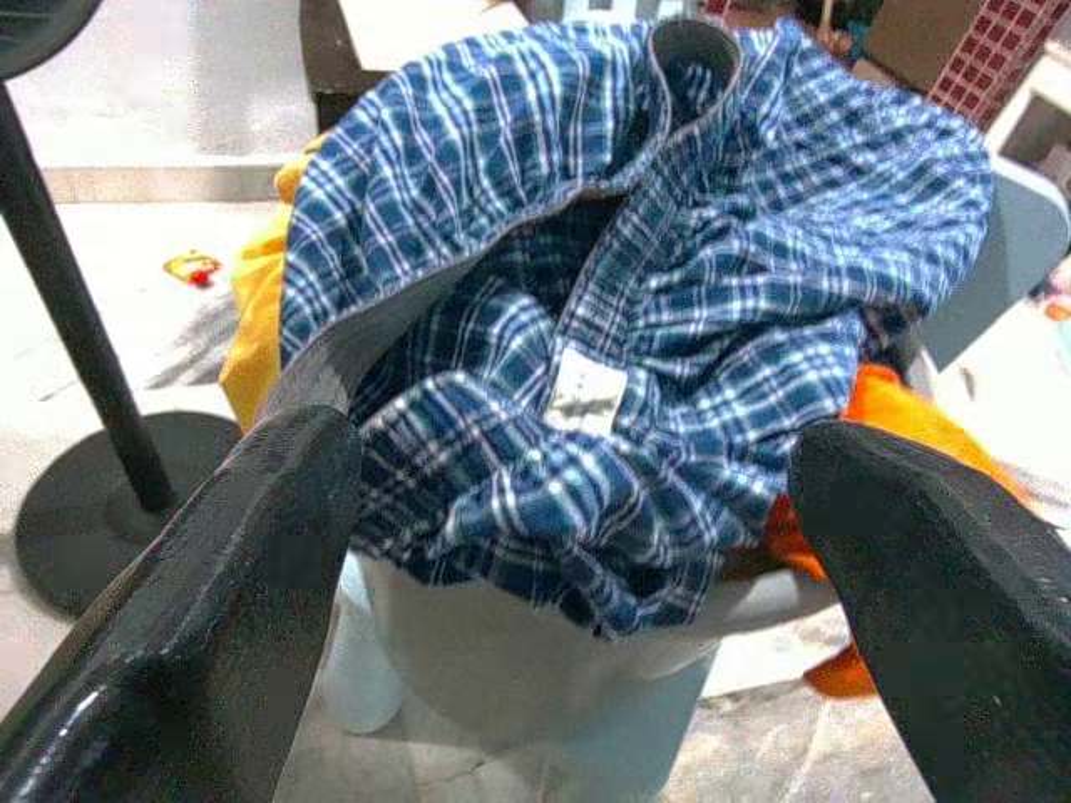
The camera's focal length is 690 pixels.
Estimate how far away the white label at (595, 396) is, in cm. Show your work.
Real span ≈ 2.5 cm
Edge pixels: (554, 385), (620, 404)
Span in pixels = √((620 − 554)² + (404 − 385)²) = 69 px
Depth = focal length × real span / span in pixels = 690 × 2.5 / 69 = 25.0 cm
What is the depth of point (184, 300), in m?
1.091
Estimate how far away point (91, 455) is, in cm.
85.3
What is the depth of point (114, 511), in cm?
81.7
